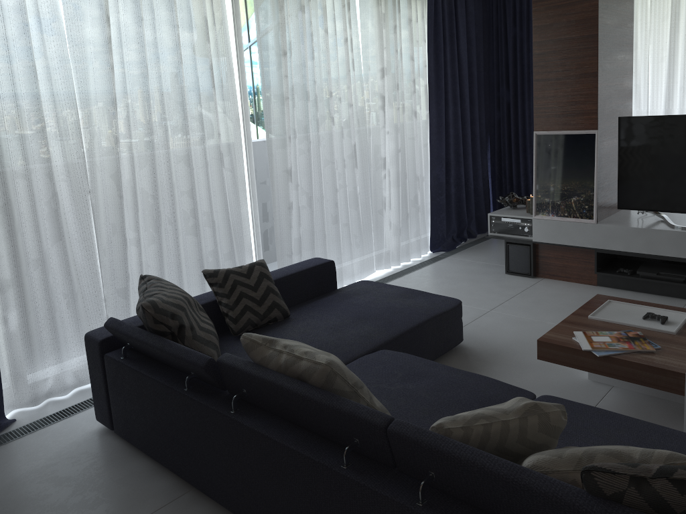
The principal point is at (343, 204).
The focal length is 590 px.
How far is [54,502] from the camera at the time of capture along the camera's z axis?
240 cm

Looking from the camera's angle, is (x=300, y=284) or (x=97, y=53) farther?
(x=300, y=284)

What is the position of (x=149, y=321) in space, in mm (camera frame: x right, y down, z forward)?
(-824, 499, 2513)

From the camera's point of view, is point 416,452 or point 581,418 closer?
point 416,452

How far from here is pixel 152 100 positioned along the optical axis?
3644mm

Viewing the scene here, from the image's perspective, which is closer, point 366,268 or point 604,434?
point 604,434

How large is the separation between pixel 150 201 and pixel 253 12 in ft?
5.41

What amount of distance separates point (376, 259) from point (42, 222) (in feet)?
9.26

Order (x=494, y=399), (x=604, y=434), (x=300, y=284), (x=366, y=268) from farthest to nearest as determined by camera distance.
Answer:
(x=366, y=268) → (x=300, y=284) → (x=494, y=399) → (x=604, y=434)

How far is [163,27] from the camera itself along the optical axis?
144 inches

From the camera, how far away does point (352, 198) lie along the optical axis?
4.96m

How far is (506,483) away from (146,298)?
5.92 feet

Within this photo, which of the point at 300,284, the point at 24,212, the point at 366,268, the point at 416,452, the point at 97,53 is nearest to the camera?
the point at 416,452

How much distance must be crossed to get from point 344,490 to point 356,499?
0.16 feet

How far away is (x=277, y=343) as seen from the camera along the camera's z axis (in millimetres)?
2137

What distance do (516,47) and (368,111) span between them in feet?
7.11

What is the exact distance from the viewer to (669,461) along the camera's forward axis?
1.45 metres

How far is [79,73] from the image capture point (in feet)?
10.8

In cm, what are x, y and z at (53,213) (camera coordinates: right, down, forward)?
(-156, 5, 320)

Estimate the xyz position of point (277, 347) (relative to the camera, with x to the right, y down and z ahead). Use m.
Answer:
(-0.23, 0.51, 2.12)

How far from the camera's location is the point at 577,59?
173 inches

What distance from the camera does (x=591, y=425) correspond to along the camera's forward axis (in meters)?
2.14

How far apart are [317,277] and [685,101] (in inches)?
150
